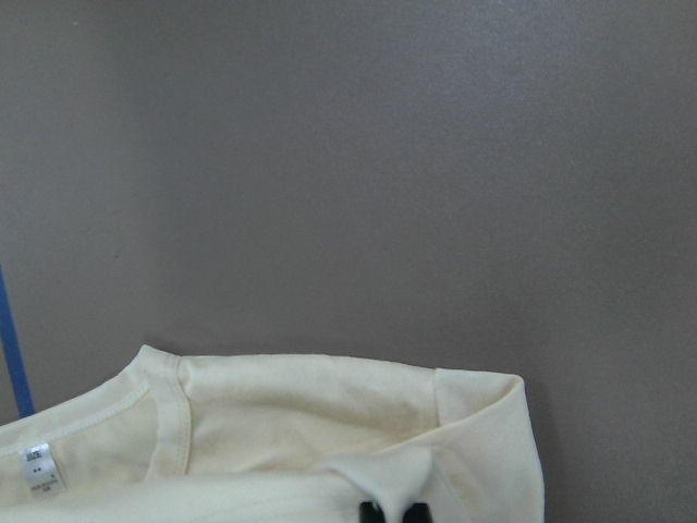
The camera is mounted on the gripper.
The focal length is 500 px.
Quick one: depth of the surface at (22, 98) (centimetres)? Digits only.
26.2
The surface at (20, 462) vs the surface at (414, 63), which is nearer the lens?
surface at (414, 63)
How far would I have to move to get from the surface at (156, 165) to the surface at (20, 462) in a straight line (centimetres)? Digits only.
16.6
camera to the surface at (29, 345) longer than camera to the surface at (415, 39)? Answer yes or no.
Yes
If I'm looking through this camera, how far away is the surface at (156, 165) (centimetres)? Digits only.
24.2
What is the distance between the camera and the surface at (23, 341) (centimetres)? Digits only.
26.0
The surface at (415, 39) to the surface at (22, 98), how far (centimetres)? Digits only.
20.5
